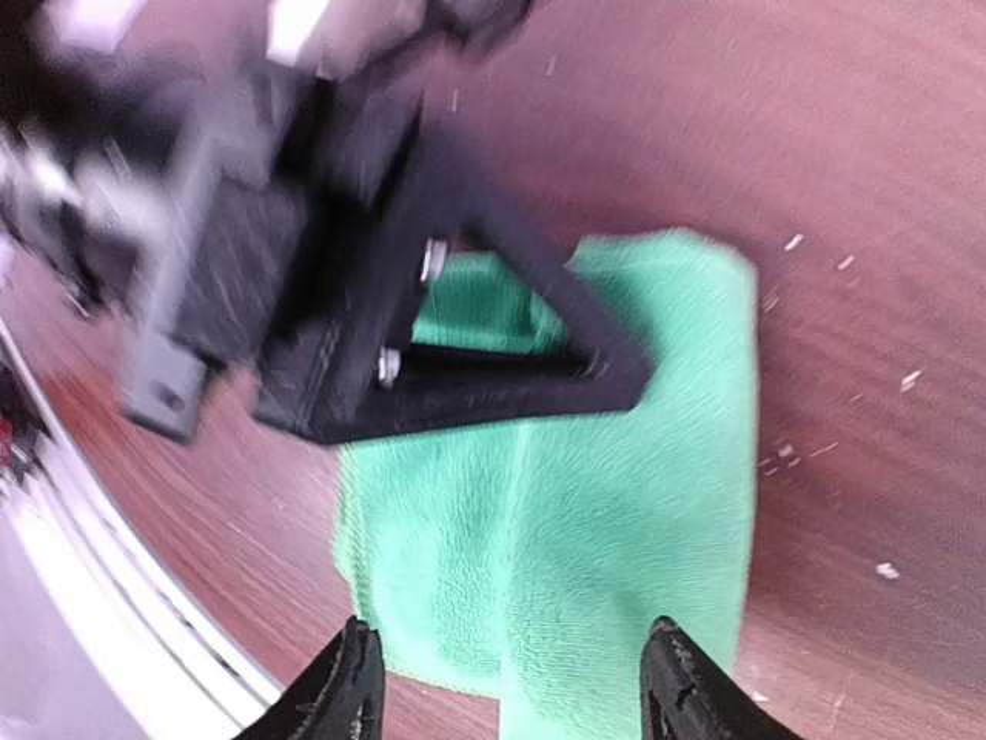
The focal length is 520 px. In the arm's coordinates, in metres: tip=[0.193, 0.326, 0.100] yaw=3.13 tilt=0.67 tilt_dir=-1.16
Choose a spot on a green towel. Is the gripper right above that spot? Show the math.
Green towel: at (549, 528)
Spot straight below the gripper: (558, 596)
Error right in the image ≈ -0.002 m
Error up in the image ≈ 0.020 m
Image right, in the arm's axes = (cos(yaw), sin(yaw)) = (cos(3.13), sin(3.13)) = (-1.000, 0.012)
Image up, in the arm's axes = (-sin(yaw), cos(yaw)) = (-0.012, -1.000)
Move = error right * image right + error up * image up = -0.002 * (-1.000, 0.012) + 0.020 * (-0.012, -1.000) = (0.002, -0.020) m
Goal = tip + move = (0.193, 0.326) + (0.002, -0.020) = (0.195, 0.306) m
Length of the move = sqrt(0.002^2 + (-0.020)^2) = 0.02010 m
Lined up (within 0.02 m)? 0.02010 >= 0.02, so no
